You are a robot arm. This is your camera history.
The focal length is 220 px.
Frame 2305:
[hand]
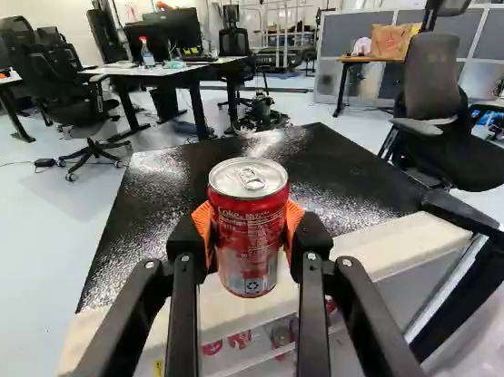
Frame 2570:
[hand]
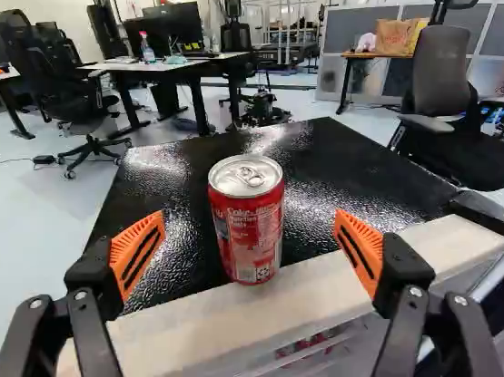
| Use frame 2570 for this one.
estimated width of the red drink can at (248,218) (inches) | 2.0 |
